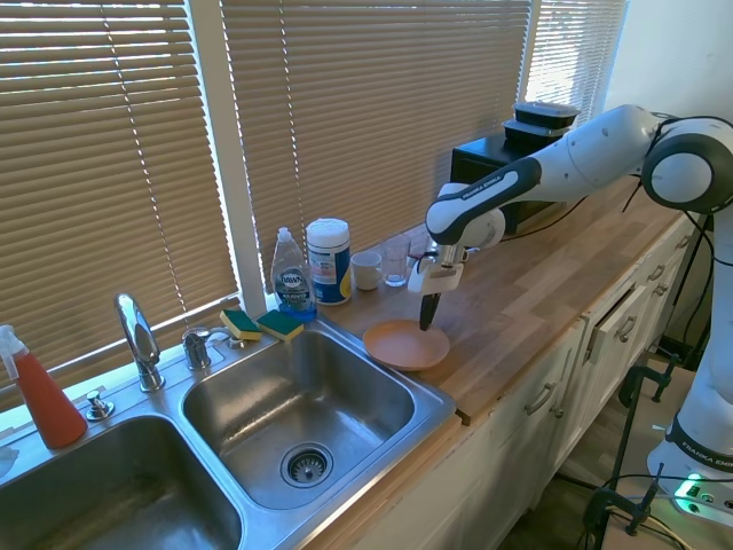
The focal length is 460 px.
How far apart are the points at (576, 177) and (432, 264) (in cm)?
34.8
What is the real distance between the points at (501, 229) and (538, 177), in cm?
18.8
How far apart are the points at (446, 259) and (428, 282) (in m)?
0.066
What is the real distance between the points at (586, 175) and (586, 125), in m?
0.081
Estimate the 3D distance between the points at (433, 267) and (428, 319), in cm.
14.4
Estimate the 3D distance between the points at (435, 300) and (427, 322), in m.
0.055
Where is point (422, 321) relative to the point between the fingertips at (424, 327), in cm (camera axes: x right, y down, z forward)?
-0.7, -1.5, -0.9
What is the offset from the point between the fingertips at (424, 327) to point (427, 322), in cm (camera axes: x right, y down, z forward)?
0.6, -1.3, -1.8
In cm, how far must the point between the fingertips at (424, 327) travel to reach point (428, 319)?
3.0
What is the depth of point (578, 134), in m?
0.751
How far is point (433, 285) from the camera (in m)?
1.042
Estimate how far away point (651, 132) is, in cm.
69.0
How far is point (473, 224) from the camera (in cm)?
90.8
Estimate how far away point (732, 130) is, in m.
0.658
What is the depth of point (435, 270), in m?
1.036
